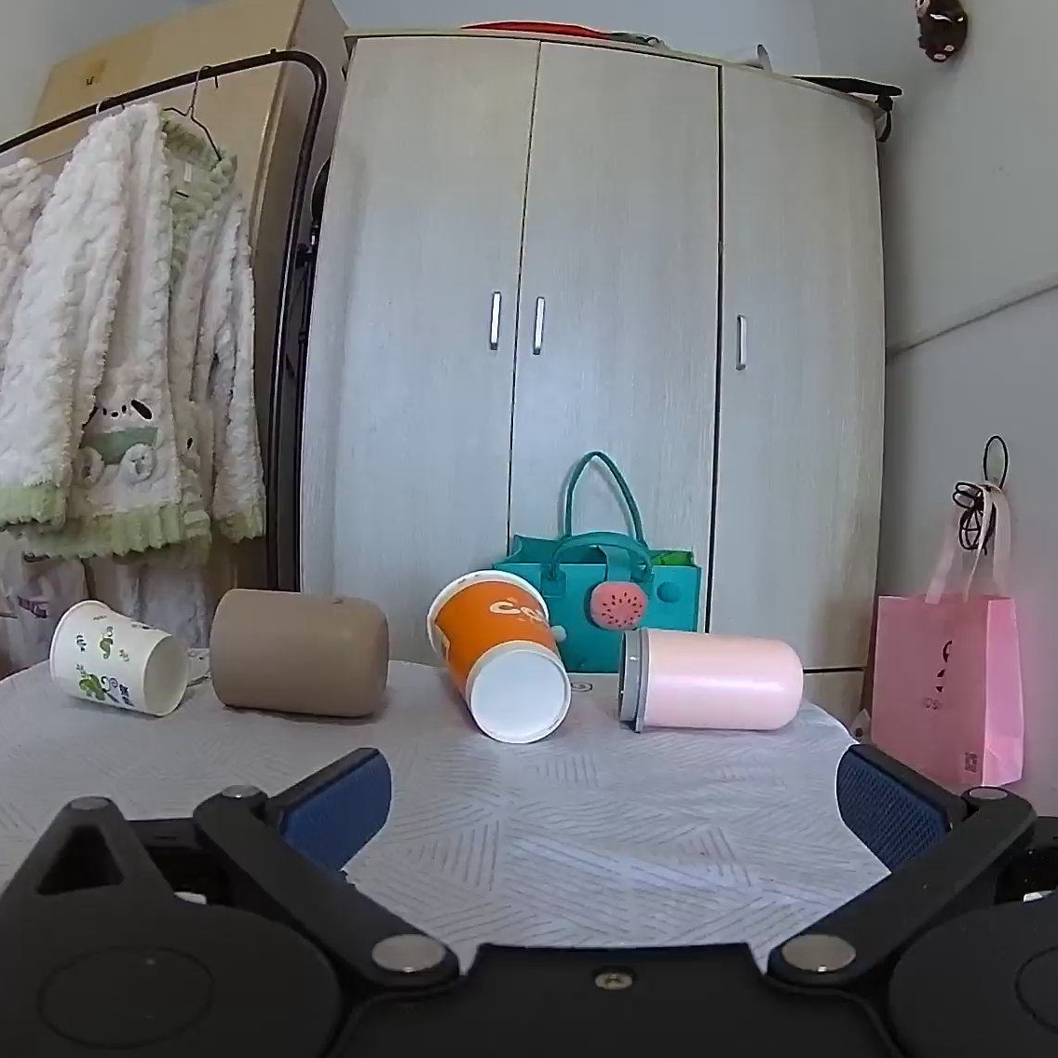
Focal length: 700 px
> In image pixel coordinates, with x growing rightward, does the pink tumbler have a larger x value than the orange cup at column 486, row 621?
Yes
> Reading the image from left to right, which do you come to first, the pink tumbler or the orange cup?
The orange cup
